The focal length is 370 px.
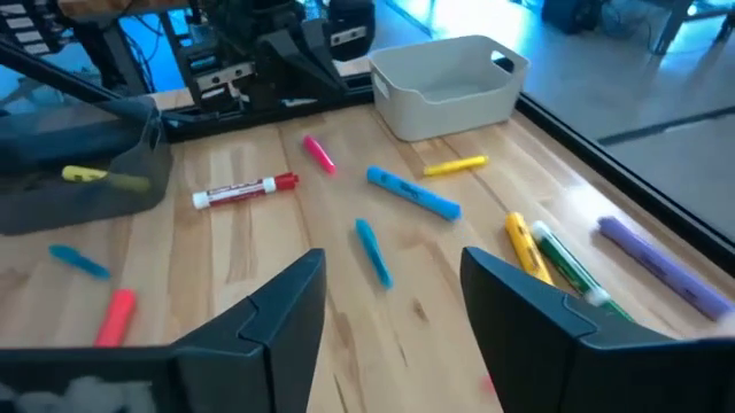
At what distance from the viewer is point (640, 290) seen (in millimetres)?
329

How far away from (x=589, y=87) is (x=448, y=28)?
4.452 ft

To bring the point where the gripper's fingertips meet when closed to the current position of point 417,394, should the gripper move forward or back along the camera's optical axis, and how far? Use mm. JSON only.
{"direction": "forward", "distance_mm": 167}

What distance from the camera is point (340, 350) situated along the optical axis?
0.30m

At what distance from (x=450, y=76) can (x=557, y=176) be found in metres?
0.25

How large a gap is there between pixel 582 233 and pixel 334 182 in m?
0.28

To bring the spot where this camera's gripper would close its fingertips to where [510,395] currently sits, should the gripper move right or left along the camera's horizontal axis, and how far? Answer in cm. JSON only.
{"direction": "right", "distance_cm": 2.1}

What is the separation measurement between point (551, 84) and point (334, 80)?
2467 millimetres

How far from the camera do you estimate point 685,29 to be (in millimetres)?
2770

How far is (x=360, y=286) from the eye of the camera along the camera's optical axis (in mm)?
347

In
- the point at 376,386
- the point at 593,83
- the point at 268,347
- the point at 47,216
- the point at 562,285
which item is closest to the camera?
the point at 268,347

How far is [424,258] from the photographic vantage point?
1.204 ft

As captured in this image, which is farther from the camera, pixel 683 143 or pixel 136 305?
pixel 683 143

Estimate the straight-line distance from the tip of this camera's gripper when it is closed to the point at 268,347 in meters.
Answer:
0.06

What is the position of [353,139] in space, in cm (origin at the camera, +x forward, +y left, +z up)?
(52.5, 1.6, 8.9)

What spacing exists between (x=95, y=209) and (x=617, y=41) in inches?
137.21

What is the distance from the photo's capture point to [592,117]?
204.6cm

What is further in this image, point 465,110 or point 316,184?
point 465,110

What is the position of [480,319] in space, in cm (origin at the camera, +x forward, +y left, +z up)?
(9.3, -2.9, -2.9)

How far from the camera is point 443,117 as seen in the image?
1.623ft

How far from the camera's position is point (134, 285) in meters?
0.36

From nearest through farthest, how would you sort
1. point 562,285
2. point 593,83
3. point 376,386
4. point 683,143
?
point 376,386 → point 562,285 → point 683,143 → point 593,83

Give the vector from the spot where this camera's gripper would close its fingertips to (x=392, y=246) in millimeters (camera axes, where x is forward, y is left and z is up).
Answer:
(271, -17, -25)

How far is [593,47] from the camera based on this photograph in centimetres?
276.1

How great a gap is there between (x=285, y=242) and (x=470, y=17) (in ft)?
11.71

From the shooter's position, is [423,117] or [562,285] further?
[423,117]

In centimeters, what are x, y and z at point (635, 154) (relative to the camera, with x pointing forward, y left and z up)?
(179.3, -131.1, 23.6)
